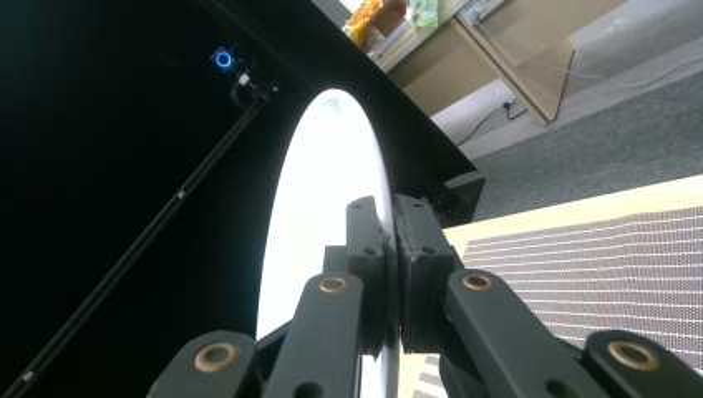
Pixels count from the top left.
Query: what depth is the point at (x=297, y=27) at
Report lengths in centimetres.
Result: I'd say 140.6cm.
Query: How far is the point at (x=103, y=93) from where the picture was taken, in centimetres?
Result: Its depth is about 120.0cm.
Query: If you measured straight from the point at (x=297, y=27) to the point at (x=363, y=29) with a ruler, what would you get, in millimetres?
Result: Roughly 516mm in a straight line.
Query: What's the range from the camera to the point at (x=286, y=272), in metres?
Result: Estimated at 0.237m.
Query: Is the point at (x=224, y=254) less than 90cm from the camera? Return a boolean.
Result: False
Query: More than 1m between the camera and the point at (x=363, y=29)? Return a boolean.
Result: True
